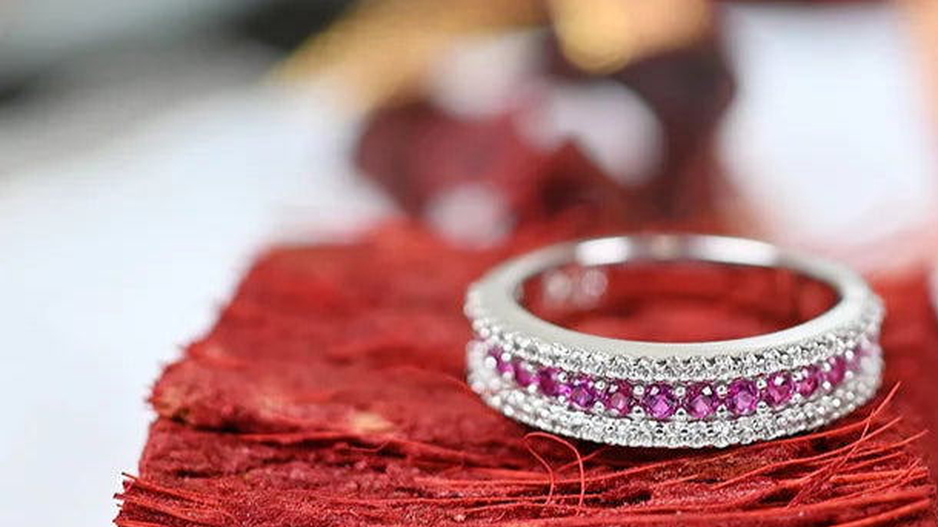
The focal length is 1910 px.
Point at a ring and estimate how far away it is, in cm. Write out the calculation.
Location: (669, 372)
Edges: (469, 344), (881, 363)
Size in the image = √((881 − 469)² + (363 − 344)²) = 412 px
Physical size ≈ 2.1 cm
Distance = focal length × physical size / size in the image = 1910 × 2.1 / 412 = 9.7 cm
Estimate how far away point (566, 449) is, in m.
0.098
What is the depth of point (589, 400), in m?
0.097
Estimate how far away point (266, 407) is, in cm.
10.0
